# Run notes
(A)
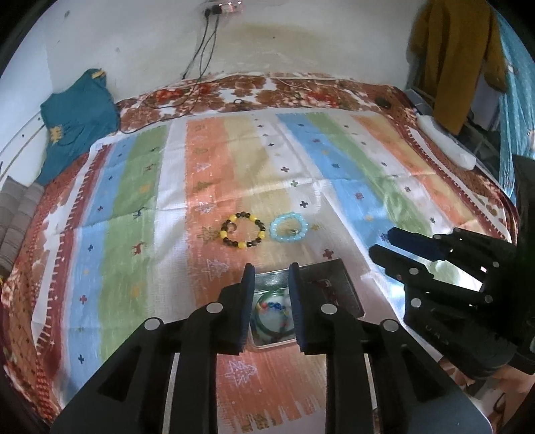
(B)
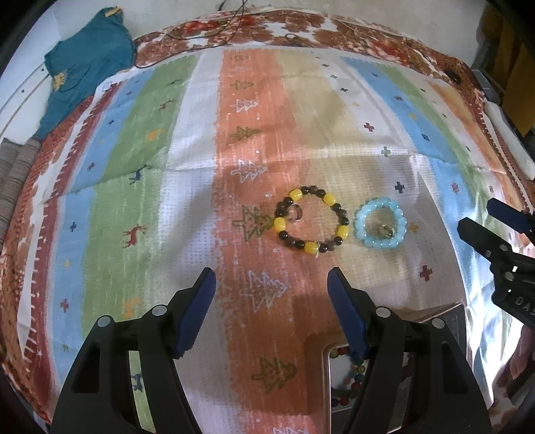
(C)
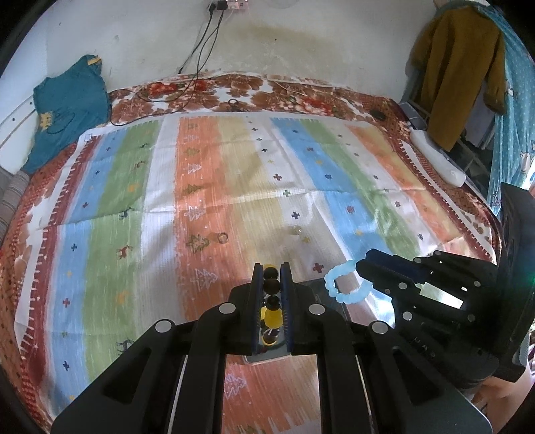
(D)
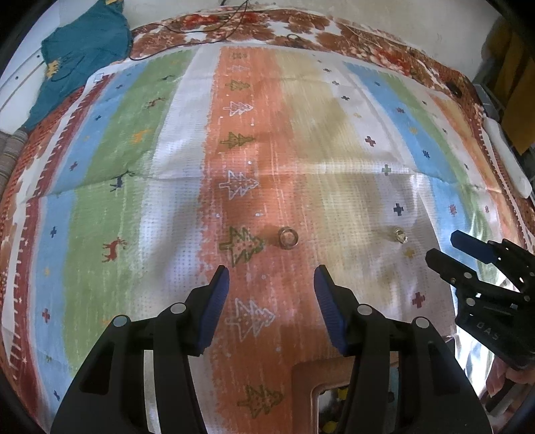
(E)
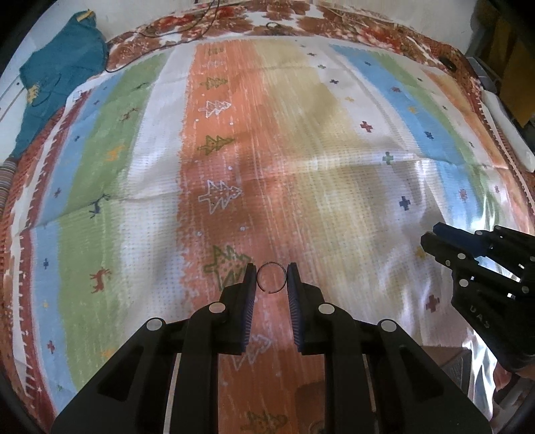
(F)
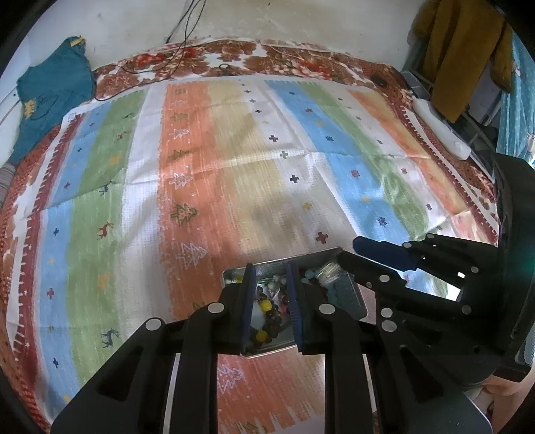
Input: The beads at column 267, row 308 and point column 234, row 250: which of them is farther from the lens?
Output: point column 234, row 250
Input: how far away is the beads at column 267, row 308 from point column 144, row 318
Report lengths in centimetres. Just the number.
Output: 15.4
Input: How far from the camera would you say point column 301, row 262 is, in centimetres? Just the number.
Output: 22.8
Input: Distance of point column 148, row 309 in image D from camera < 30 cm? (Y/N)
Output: Y
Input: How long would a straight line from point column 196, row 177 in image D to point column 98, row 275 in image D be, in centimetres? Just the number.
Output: 15.4
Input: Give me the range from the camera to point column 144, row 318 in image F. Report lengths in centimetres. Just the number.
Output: 19.4
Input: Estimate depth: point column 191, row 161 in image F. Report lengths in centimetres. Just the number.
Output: 33.5
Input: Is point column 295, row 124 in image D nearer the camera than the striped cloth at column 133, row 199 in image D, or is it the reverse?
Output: striped cloth at column 133, row 199 in image D
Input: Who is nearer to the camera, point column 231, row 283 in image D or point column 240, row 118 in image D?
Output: point column 231, row 283 in image D
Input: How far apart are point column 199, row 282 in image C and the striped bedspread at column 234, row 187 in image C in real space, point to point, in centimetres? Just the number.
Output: 21.4
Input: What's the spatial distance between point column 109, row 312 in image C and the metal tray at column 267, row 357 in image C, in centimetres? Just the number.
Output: 24.3
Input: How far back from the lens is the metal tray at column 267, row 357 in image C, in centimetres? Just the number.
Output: 18.7
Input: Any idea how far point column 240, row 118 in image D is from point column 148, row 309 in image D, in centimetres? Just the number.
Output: 25.1
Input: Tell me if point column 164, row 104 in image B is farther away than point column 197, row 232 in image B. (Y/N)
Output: Y
